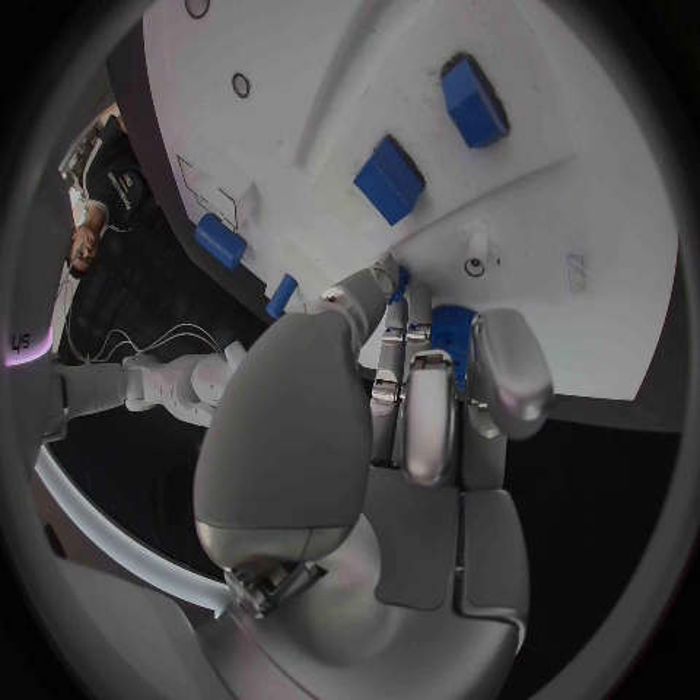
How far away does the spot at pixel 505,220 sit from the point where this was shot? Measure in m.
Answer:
0.062 meters
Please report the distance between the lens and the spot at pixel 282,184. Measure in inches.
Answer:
4.4 inches
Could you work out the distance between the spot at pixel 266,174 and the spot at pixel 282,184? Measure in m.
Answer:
0.015 meters
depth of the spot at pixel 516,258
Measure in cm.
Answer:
7.0 centimeters
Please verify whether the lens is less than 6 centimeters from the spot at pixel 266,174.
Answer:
no
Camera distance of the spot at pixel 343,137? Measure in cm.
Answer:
6.4 centimeters
